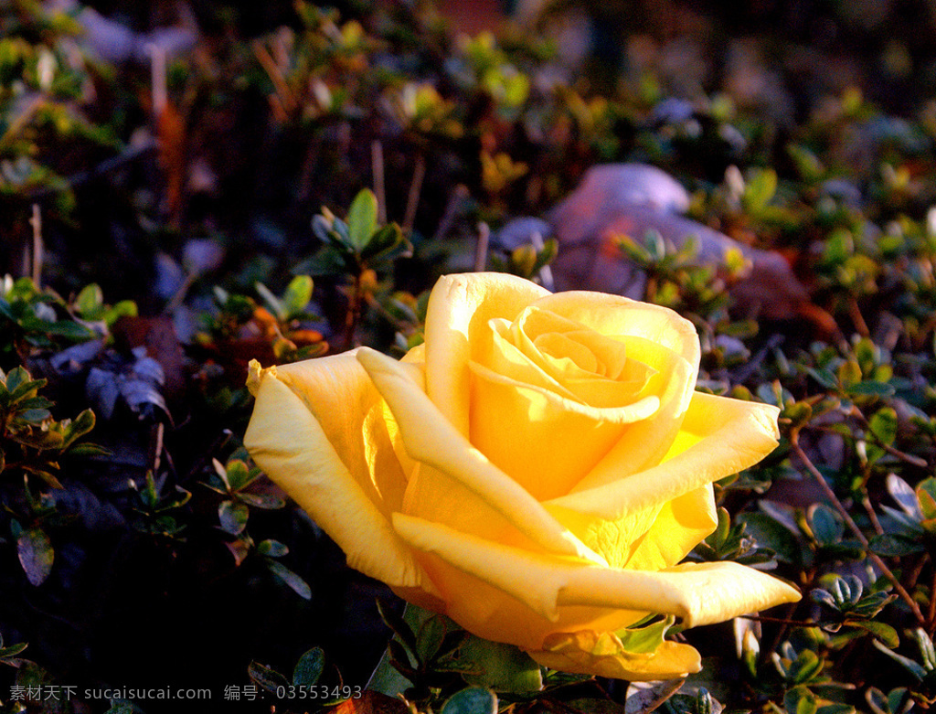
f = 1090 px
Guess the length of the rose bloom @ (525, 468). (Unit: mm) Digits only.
90
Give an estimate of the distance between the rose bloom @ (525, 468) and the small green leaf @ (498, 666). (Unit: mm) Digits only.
34
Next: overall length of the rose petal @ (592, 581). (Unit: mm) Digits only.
57
